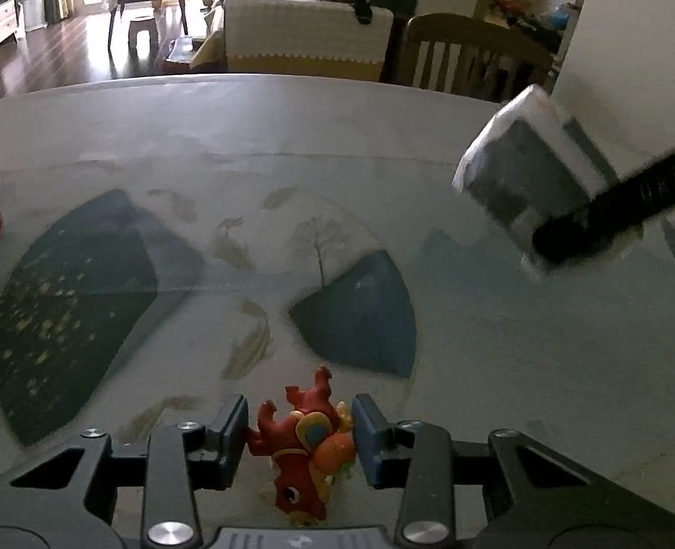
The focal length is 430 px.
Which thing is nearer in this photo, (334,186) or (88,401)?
(88,401)

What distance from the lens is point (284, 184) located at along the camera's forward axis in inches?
12.22

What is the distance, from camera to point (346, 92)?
0.46 metres

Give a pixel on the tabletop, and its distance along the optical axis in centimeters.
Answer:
[505, 379], 22.3 centimeters

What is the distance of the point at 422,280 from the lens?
0.27 m

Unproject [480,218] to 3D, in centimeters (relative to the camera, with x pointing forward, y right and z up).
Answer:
(32.5, 11.2, 4.4)

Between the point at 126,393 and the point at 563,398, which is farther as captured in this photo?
the point at 563,398

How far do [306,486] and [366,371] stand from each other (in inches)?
3.35

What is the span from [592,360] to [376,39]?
175.6cm

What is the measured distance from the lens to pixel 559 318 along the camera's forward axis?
264 mm

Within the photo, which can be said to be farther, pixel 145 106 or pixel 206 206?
pixel 145 106

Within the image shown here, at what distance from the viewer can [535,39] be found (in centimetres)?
276.1

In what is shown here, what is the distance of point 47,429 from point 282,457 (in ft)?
0.38

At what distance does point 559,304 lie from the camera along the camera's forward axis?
27.4 centimetres

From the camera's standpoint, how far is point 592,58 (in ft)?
2.81

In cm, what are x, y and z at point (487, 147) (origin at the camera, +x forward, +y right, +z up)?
(23.0, 8.6, 7.3)

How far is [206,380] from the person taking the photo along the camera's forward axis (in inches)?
7.60

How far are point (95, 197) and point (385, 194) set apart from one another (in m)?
0.21
